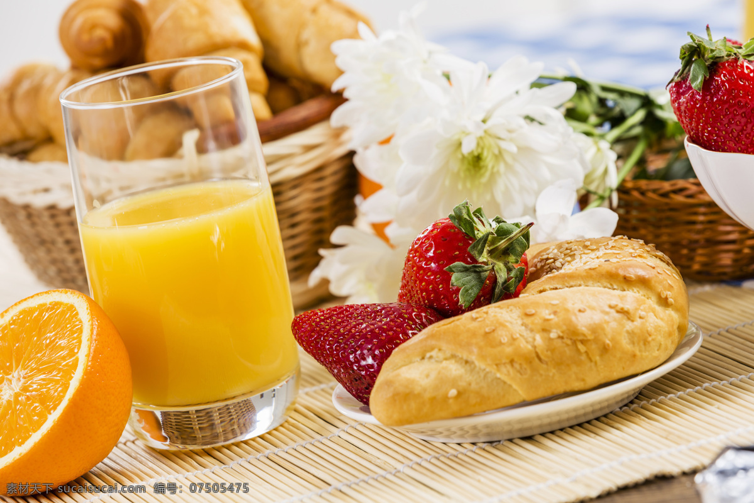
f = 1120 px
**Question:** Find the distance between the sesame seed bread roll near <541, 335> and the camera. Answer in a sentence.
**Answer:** Its depth is about 354 mm.

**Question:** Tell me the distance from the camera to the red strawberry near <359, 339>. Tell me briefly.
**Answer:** 381 mm.

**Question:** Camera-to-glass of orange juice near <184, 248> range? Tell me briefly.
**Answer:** Maybe 398 mm.

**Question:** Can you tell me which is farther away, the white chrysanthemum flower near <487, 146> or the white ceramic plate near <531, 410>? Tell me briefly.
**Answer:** Looks like the white chrysanthemum flower.

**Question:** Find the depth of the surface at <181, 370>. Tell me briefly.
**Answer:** Roughly 406 mm from the viewpoint.

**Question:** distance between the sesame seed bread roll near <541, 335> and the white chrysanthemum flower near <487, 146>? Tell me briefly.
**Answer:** Somewhere around 116 mm.

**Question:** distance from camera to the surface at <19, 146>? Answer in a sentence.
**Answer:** The camera is 553 mm from the surface at <19, 146>.

